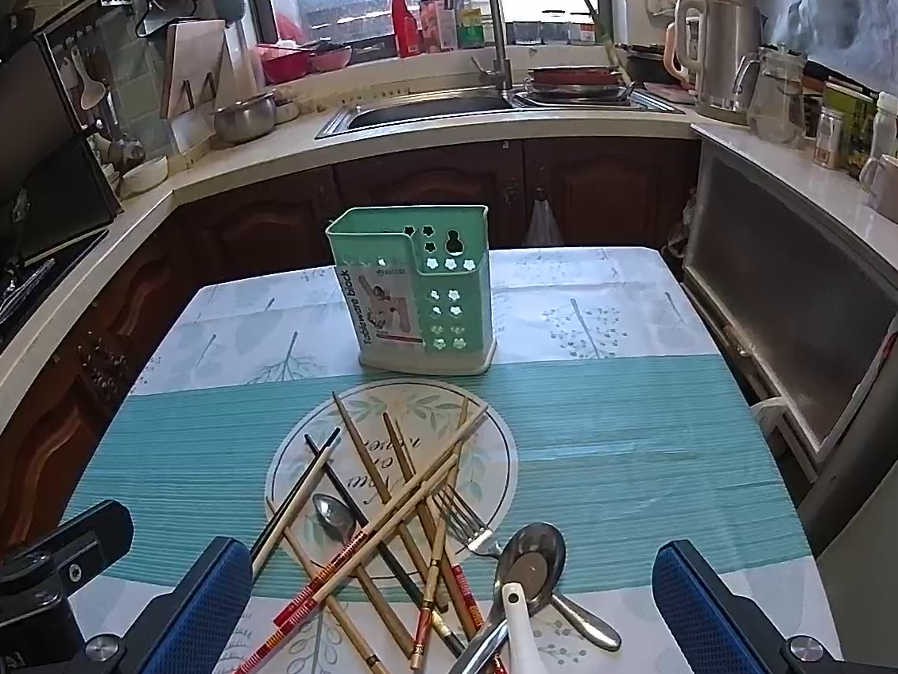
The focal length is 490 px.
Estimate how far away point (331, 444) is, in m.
0.435
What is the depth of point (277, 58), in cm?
142.8
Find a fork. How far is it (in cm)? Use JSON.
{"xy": [467, 526], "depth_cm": 36.6}
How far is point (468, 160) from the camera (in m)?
1.050
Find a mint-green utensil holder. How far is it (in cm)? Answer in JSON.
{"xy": [414, 279], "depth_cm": 45.0}
